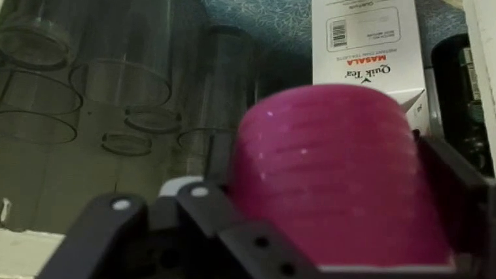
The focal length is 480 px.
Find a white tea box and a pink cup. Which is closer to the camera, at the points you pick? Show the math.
White tea box: at (364, 27), depth ≈ 44.5 cm
Pink cup: at (334, 184), depth ≈ 13.1 cm
Depths: 13.1 < 44.5
Closer: pink cup
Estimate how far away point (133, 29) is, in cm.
40.0
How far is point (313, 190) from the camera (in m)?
0.13
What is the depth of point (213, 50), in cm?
53.3
